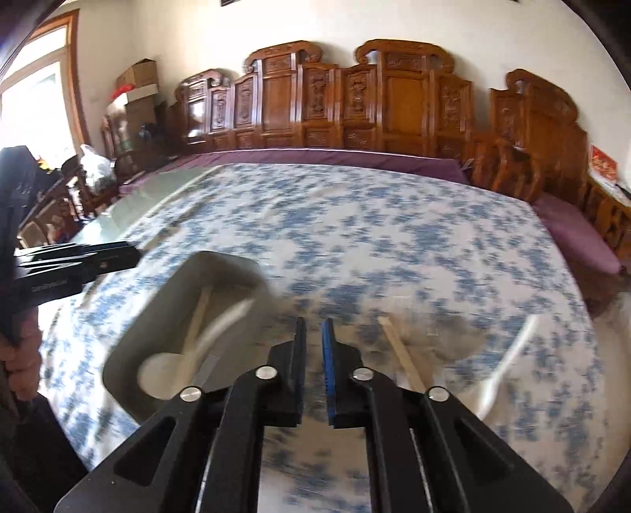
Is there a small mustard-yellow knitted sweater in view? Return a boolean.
False

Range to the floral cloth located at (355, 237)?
It's 14.8in away.

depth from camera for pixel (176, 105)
The depth is 54.8in.

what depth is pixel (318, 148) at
Its depth is about 47.0in.

